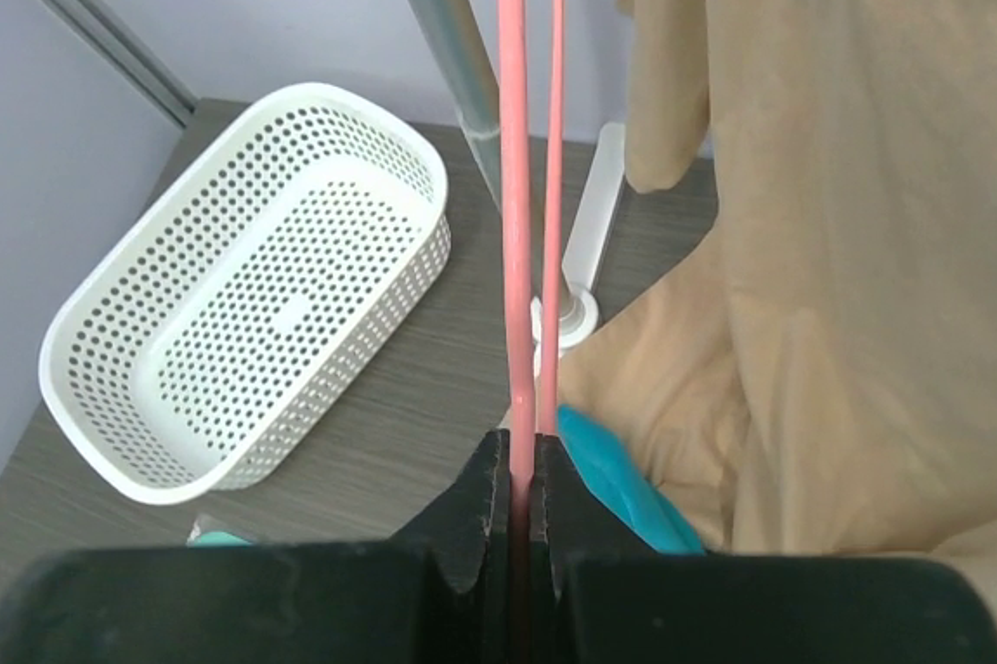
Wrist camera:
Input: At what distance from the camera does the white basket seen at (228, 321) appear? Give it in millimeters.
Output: Roughly 631 mm.
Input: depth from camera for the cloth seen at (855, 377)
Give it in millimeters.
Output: The camera is 350 mm from the cloth seen at (855, 377).
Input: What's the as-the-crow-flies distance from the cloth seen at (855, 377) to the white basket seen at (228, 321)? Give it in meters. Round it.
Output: About 0.54 m apart.
